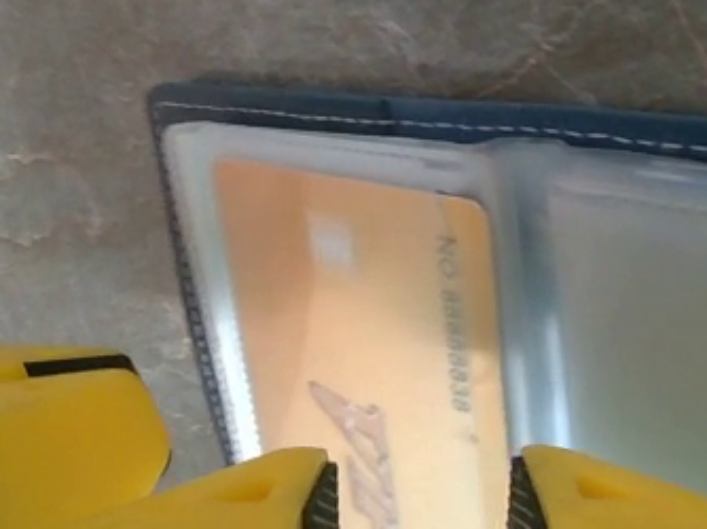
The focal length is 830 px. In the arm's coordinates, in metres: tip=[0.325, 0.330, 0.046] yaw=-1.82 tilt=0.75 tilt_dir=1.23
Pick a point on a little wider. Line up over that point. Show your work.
Little wider: pixel (413, 496)
Where the gripper would land: (503, 419)
Offset right in the picture ~ -0.015 m
Offset up in the picture ~ -0.021 m
Picture right, in the arm's axes = (cos(yaw), sin(yaw)) = (cos(-1.82), sin(-1.82)) = (-0.247, -0.969)
Picture up, in the arm's axes = (-sin(yaw), cos(yaw)) = (0.969, -0.247)
Move = offset right * picture right + offset up * picture up = -0.015 * (-0.247, -0.969) + (-0.021) * (0.969, -0.247) = (-0.017, 0.020) m
Target = tip + move = (0.325, 0.330) + (-0.017, 0.020) = (0.308, 0.350) m
Length of the move = sqrt((-0.017)**2 + 0.020**2) = 0.026 m
Lined up already (within 0.02 m)? 0.026 >= 0.02, so no
